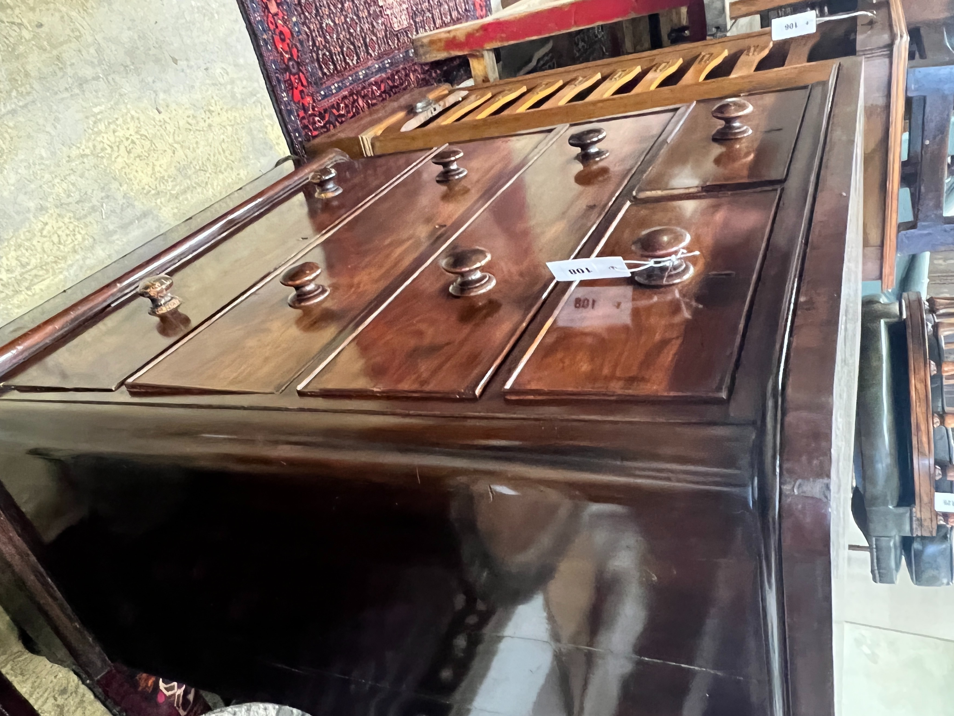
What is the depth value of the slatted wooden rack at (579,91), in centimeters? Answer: 153.4 centimeters, roughly.
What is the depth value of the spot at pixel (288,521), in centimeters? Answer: 86.8 centimeters, roughly.
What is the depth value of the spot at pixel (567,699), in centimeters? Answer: 86.5 centimeters, roughly.
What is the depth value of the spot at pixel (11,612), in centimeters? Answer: 123.1 centimeters, roughly.
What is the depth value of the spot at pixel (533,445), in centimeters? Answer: 71.4 centimeters, roughly.
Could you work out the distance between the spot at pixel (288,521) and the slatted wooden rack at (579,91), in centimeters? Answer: ~99.4 centimeters
